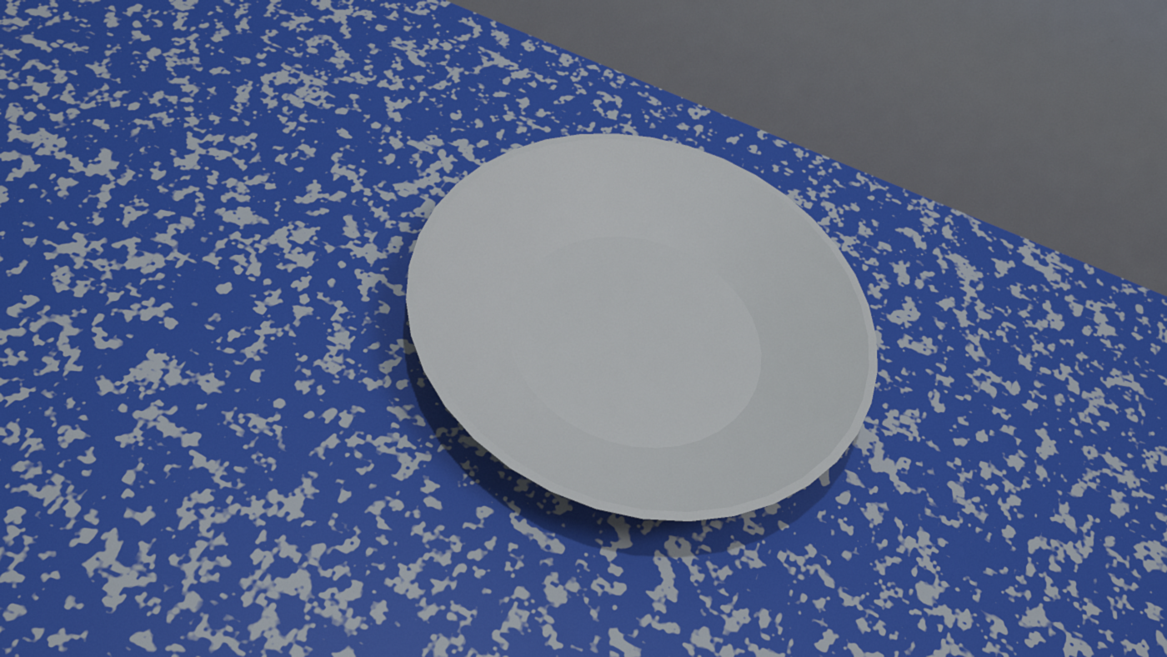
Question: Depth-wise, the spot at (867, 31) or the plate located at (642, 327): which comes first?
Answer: plate located at (642, 327)

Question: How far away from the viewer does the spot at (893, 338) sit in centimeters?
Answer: 40.6

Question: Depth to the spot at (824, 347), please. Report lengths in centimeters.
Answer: 37.8

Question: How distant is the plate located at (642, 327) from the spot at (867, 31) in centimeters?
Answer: 27.0

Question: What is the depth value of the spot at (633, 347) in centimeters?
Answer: 37.7

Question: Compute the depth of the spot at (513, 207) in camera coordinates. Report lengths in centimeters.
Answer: 39.2

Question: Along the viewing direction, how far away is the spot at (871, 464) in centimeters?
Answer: 37.0

